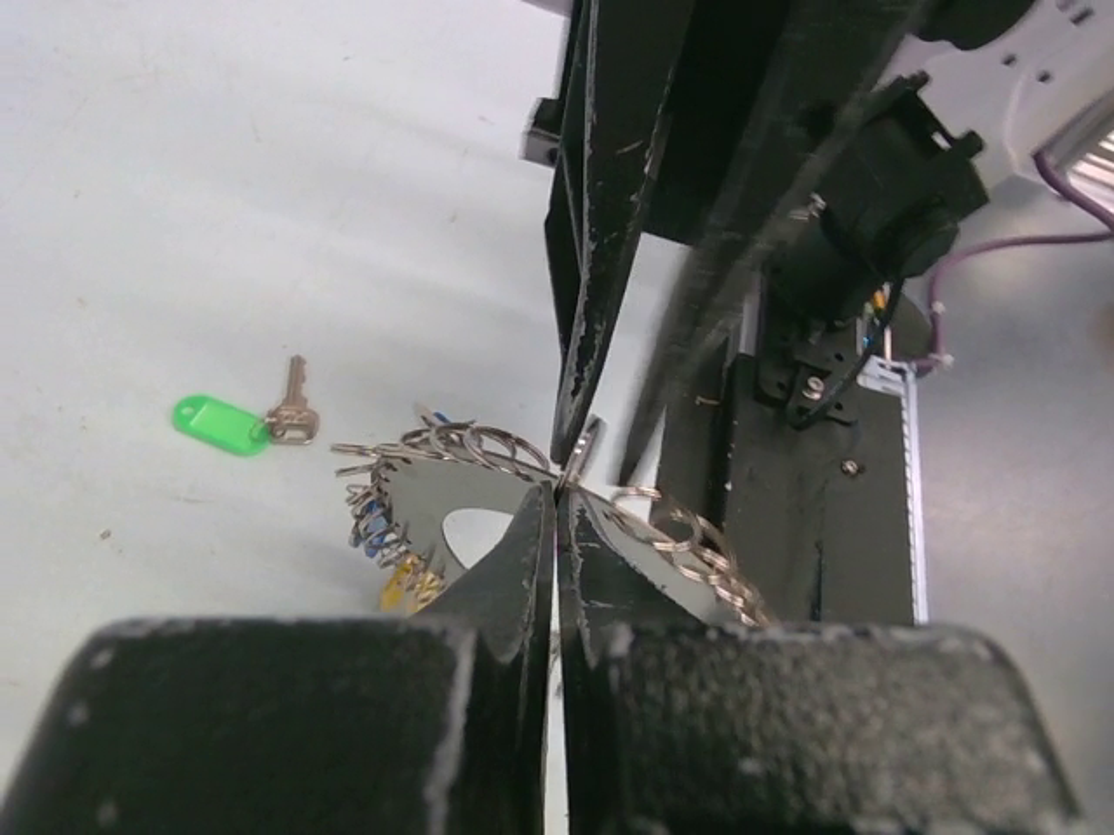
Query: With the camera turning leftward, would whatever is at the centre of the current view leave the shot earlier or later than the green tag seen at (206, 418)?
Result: earlier
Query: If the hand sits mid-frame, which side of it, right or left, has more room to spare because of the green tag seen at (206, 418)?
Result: right
